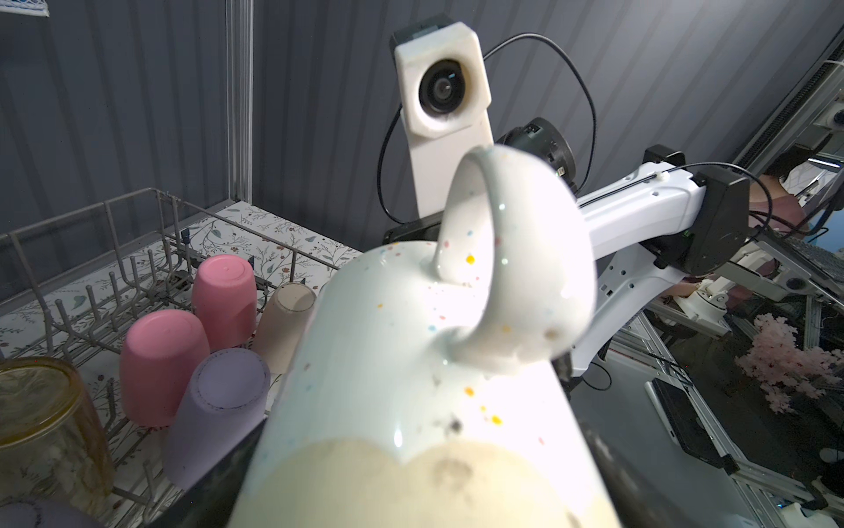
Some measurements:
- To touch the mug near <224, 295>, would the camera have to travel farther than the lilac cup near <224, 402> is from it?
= yes
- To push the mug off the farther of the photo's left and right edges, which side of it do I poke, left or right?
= left
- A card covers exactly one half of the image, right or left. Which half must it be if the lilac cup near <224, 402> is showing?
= right
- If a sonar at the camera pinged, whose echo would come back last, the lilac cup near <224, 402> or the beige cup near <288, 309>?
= the beige cup
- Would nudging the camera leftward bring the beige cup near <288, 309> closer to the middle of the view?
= yes
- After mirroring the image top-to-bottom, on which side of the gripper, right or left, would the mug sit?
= left
